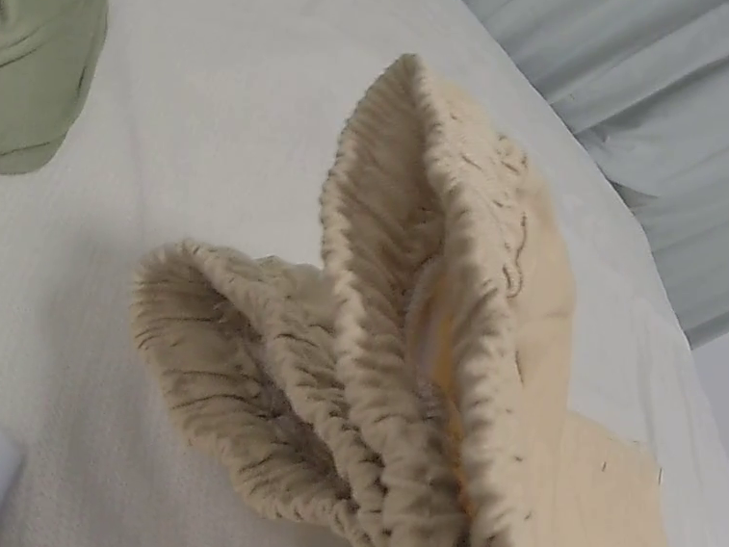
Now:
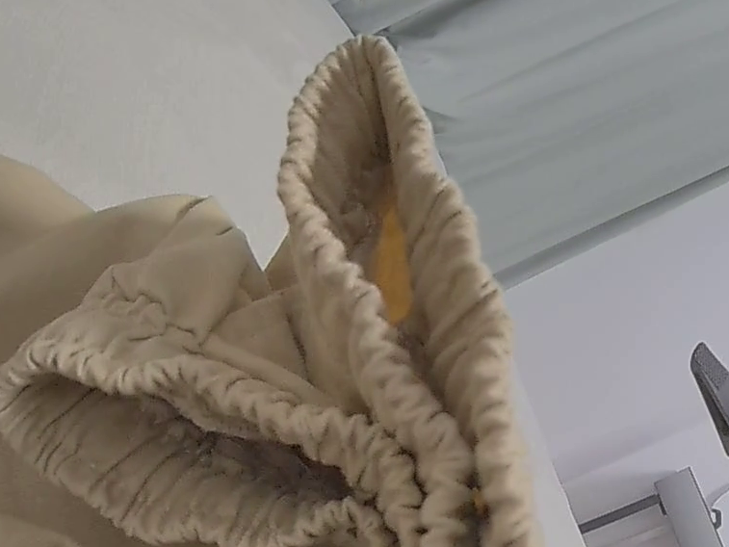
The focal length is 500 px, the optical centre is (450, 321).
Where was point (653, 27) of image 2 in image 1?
out of view
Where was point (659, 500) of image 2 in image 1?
out of view
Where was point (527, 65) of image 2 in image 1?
[723, 145]
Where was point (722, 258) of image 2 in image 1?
out of view
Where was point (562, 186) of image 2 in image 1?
out of view
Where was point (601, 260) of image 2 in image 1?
out of view
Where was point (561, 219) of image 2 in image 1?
out of view
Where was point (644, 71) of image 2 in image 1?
out of view
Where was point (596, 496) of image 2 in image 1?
out of view
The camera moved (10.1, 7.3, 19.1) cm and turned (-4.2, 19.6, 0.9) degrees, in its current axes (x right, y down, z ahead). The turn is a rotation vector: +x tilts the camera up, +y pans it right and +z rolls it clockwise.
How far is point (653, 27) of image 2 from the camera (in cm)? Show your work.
Match in image 1: out of view, so can't triangulate
Depth ≈ 125.2 cm
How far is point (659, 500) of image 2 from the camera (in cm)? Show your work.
Match in image 1: out of view, so can't triangulate
Depth ≈ 208.6 cm
